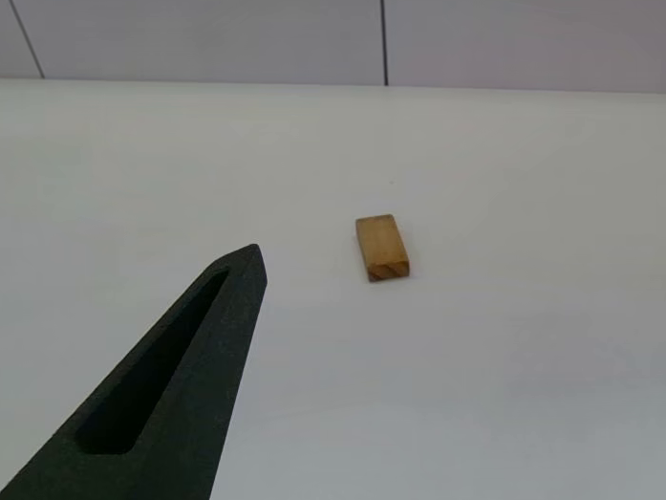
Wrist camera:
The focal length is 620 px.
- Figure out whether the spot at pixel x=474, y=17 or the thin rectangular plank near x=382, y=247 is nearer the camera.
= thin rectangular plank near x=382, y=247
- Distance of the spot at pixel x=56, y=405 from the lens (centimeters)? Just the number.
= 36.5
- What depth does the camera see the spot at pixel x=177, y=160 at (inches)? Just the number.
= 23.2
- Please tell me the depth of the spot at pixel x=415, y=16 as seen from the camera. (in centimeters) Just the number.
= 63.3
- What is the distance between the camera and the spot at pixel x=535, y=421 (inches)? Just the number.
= 12.2
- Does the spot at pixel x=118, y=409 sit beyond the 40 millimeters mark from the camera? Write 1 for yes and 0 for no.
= 1
